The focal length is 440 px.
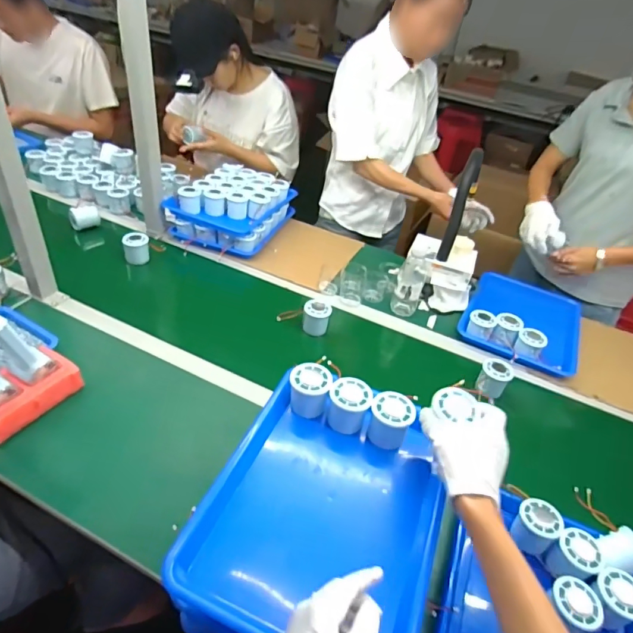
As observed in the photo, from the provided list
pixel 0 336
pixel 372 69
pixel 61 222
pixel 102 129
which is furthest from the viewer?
pixel 102 129

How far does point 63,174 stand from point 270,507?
1224 mm

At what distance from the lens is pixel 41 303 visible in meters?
0.934

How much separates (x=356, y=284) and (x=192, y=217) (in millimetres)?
471

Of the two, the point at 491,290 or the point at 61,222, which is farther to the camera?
the point at 61,222

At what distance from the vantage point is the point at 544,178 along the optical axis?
1.233 meters

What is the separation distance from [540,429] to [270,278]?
916 millimetres

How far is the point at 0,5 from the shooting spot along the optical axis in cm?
139.2

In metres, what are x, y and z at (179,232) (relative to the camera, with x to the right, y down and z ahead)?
(-0.358, -0.218, 1.156)

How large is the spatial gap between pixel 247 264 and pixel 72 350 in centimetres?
44.3

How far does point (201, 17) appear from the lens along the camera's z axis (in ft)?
4.392

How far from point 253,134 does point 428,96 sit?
1.955 feet

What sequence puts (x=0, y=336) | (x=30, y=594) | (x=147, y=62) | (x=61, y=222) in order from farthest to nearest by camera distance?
1. (x=61, y=222)
2. (x=147, y=62)
3. (x=30, y=594)
4. (x=0, y=336)

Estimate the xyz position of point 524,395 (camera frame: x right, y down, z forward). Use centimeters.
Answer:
(64.3, 24.4, 136.9)

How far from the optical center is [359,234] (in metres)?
1.431

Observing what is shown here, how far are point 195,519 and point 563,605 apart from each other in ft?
1.487

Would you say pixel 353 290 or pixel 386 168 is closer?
pixel 353 290

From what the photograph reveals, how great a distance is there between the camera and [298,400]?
60.3 cm

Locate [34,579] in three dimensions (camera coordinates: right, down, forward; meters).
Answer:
(-0.464, 0.434, 0.730)

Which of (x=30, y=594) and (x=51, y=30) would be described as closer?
(x=30, y=594)

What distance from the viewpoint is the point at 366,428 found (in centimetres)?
61.2

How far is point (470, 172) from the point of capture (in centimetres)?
99.8

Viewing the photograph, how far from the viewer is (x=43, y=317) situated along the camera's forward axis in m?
0.915
